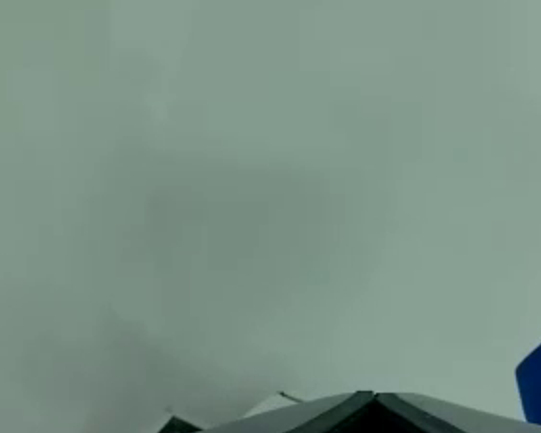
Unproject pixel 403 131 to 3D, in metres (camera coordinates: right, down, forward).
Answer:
(0.235, -0.164, 0.487)

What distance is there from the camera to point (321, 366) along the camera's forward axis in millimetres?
609

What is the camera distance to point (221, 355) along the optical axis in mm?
715

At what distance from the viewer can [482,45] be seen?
407mm

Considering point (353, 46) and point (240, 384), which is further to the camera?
point (240, 384)

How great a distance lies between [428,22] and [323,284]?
566 millimetres

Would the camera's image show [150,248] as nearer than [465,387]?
No

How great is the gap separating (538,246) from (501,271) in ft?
0.297

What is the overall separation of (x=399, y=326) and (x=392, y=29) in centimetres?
59.9

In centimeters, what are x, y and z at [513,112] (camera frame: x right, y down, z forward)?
(42.2, -21.2, 39.6)

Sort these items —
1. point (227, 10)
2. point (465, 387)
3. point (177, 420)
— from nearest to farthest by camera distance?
point (465, 387)
point (227, 10)
point (177, 420)

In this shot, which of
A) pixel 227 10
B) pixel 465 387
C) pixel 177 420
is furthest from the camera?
pixel 177 420

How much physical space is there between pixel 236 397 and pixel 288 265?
16.64 inches

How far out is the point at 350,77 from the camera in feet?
1.703

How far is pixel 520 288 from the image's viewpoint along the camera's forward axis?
41.2cm

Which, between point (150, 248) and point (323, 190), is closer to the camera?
point (323, 190)

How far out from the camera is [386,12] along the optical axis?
0.477 meters

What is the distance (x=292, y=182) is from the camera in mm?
587

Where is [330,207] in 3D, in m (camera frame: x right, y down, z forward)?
(0.116, -0.018, 0.560)

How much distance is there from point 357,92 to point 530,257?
469 mm

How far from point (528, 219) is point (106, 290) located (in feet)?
2.887

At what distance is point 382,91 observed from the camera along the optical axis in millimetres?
496

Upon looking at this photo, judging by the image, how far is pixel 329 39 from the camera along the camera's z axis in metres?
0.529
